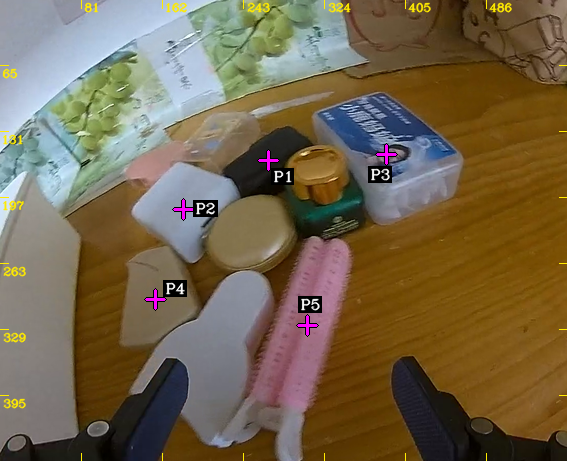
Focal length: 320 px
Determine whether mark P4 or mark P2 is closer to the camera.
mark P4
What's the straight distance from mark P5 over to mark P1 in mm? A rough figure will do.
~112 millimeters
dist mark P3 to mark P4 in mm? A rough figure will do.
~147 millimeters
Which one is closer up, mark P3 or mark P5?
mark P5
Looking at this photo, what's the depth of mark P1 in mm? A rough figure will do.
~200 millimeters
